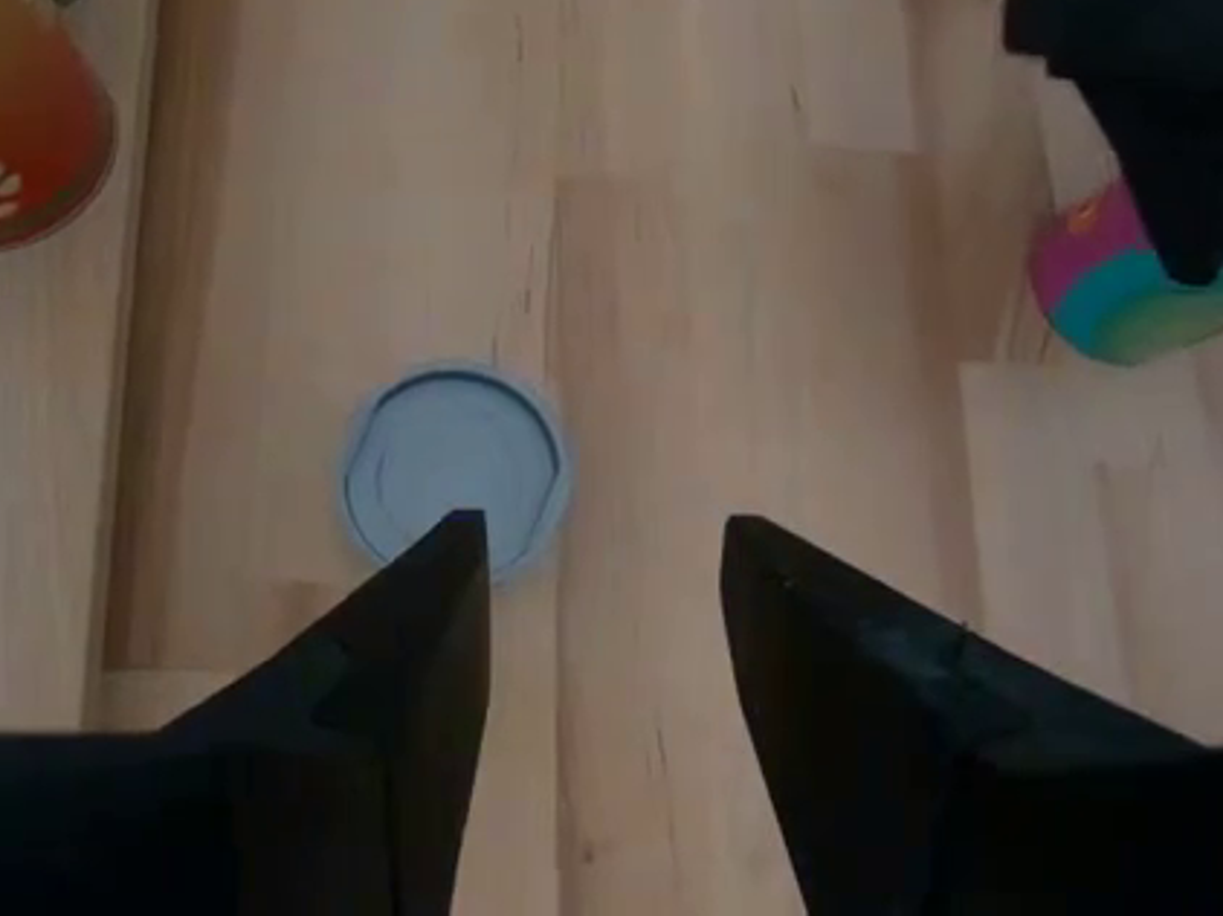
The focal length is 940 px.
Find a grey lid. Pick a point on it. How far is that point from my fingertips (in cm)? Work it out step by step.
Where the fingertips would meet: at (626, 567), depth ~ 11.0 cm
Grey lid: at (453, 447), depth ~ 25.8 cm
Ahead = object depth - fingertip depth = 25.8 - 11.0 = 14.8 cm
Right of the fingertips ~ -3.4 cm
Down from the fingertips ~ -0.7 cm
Straight-line distance = sqrt(ahead**2 + right**2 + down**2) = sqrt(14.8**2 + (-3.4)**2 + (-0.7)**2) = 15.2 cm
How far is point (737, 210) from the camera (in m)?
0.322
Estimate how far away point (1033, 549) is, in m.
0.306
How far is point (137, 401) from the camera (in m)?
0.276
